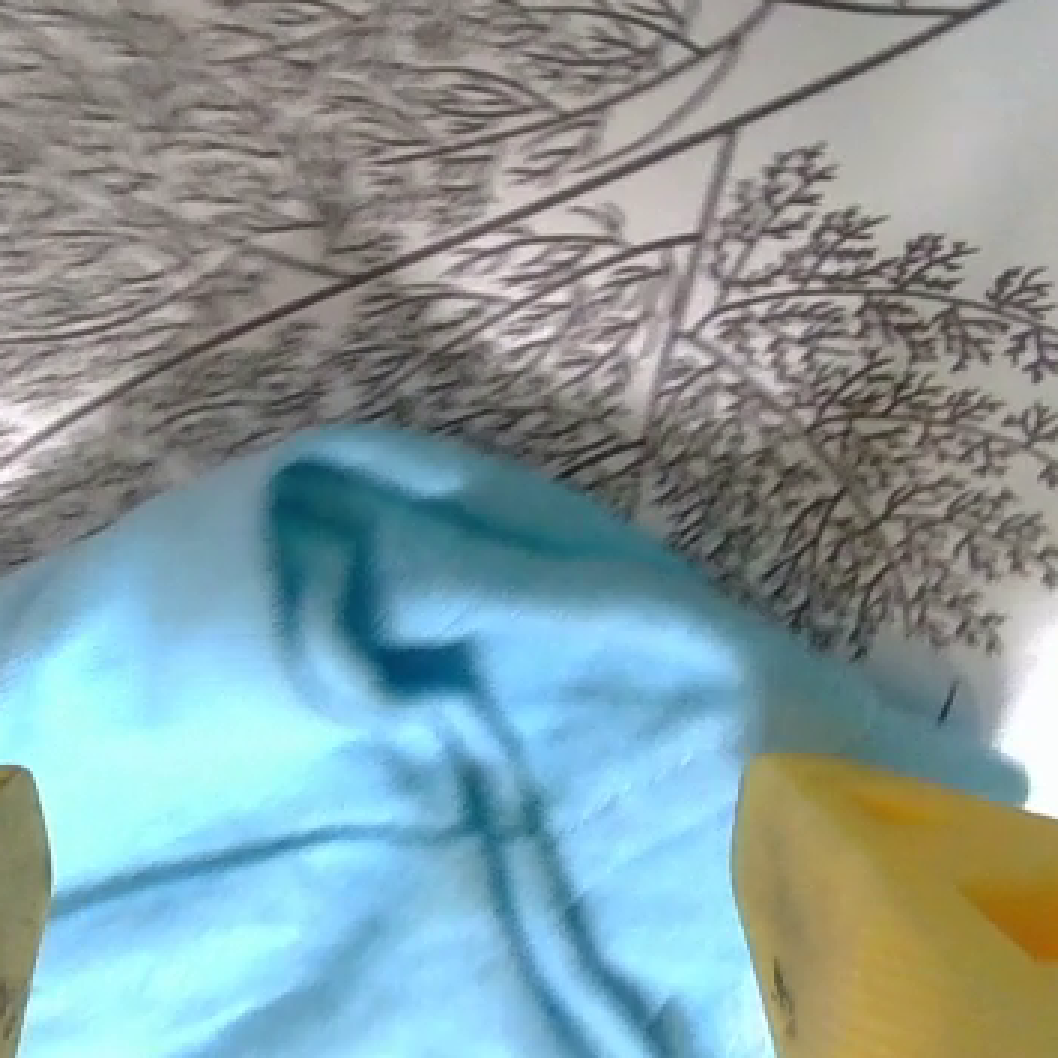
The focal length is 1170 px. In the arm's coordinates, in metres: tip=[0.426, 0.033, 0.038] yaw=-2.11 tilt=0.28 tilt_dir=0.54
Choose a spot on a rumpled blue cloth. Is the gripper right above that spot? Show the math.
Rumpled blue cloth: at (398, 790)
Spot straight below the gripper: (429, 704)
Offset right in the picture ≈ -0.003 m
Offset up in the picture ≈ -0.011 m
Picture right, in the arm's axes = (cos(yaw), sin(yaw)) = (cos(-2.11), sin(-2.11)) = (-0.513, -0.858)
Picture up, in the arm's axes = (-sin(yaw), cos(yaw)) = (0.858, -0.513)
Move = offset right · picture right + offset up · picture up = -0.003 · (-0.513, -0.858) + (-0.011) · (0.858, -0.513) = (-0.008, 0.008) m
Goal = tip + move = (0.426, 0.033) + (-0.008, 0.008) = (0.418, 0.041) m
Length of the move = √((-0.008)² + 0.008²) = 0.011 m
Lined up (within 0.02 m)? 0.011 < 0.02, so yes
